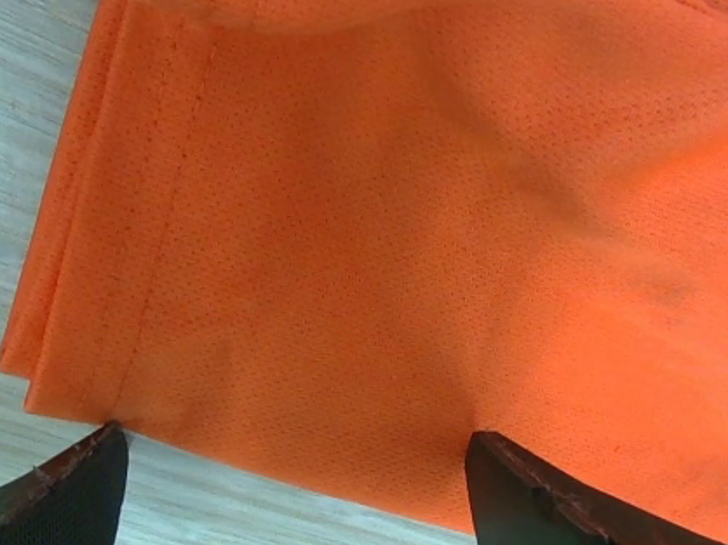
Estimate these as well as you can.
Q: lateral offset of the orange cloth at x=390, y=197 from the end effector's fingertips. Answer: 1.8 centimetres to the right, more or less.
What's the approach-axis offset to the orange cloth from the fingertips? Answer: About 2.8 centimetres along the axis.
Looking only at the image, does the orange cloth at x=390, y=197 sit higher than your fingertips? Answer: Yes.
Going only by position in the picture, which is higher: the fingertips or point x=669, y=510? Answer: The fingertips are higher in the picture.
